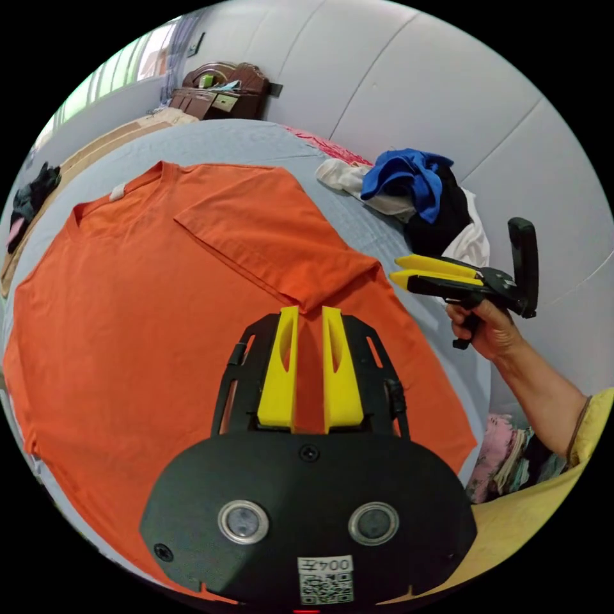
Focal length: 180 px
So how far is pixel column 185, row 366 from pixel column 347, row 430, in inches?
about 6.3 inches
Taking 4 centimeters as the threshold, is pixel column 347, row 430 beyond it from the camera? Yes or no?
yes
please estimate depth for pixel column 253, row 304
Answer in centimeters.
about 19.2 centimeters
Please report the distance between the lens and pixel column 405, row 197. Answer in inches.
about 12.7 inches
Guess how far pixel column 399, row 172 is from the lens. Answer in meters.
about 0.267 meters
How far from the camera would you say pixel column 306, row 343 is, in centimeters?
about 19.0 centimeters
